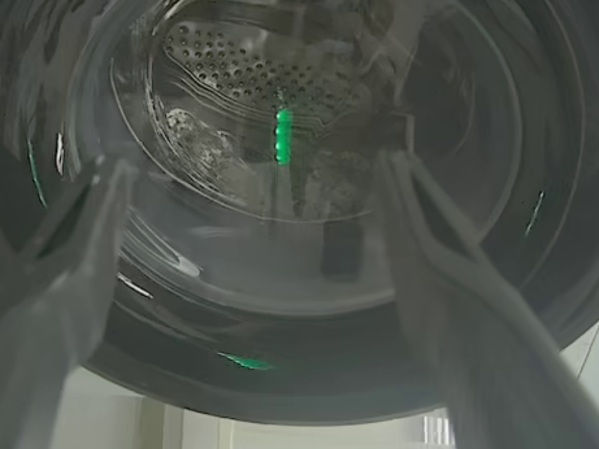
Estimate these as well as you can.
Let me know the depth of the spot at (x=415, y=9). Roughly is fine.
around 38 centimetres
Depth estimate for the spot at (x=241, y=194), please. Roughly is fine.
around 54 centimetres
Is the spot at (x=576, y=319) in excess of 26 centimetres from the lens?
yep
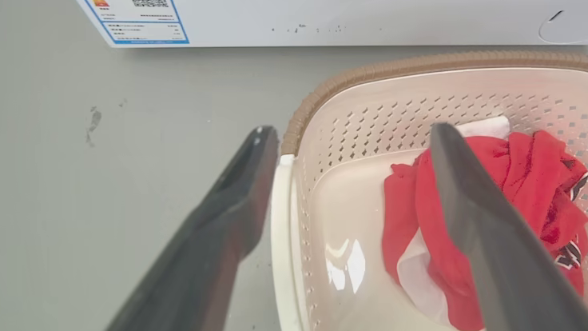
Let me know the depth of the red garment @ (x=540, y=187). Roughly is fine.
around 29 centimetres
Depth estimate for the spot at (x=130, y=137), please. Roughly is fine.
around 42 centimetres
Is the spot at (x=363, y=234) in excess of 30 centimetres from the lens?
yep
